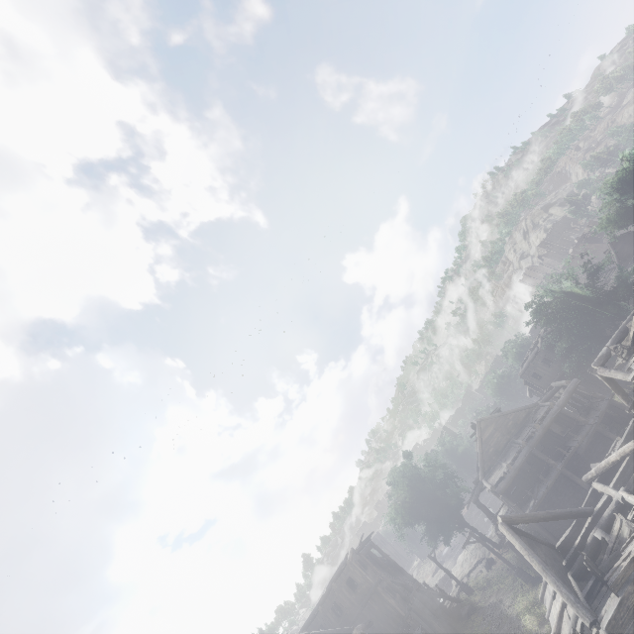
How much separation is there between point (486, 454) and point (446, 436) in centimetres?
5158

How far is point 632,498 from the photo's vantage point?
13.0 m

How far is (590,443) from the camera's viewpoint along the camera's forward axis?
26.1 metres

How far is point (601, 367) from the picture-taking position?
15.9 metres

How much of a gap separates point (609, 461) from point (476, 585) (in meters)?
22.9

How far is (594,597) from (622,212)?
41.5 meters

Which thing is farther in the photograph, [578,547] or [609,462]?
[609,462]

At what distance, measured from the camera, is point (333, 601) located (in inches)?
1049

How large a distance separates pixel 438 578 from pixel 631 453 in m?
61.3

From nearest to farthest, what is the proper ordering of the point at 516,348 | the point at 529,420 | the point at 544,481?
the point at 544,481 → the point at 529,420 → the point at 516,348

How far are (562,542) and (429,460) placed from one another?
2467cm

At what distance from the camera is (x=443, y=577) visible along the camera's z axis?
53.5m

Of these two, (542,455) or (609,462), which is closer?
(609,462)

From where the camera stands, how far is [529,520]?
15906 millimetres

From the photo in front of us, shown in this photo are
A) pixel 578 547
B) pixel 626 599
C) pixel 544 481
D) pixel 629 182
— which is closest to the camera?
pixel 626 599

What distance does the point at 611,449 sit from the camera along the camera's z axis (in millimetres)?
18797

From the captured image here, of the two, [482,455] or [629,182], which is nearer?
[482,455]

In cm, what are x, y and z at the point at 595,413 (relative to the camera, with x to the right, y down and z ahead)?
(2232, 773, 2538)

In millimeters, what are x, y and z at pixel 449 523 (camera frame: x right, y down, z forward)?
(14849, 23192, 35594)

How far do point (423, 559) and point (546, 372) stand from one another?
65.9 meters

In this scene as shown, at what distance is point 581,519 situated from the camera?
17.6 meters

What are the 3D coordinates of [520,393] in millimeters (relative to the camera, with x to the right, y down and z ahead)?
(45957, 17332, 71562)

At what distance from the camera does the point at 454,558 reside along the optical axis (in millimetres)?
59562
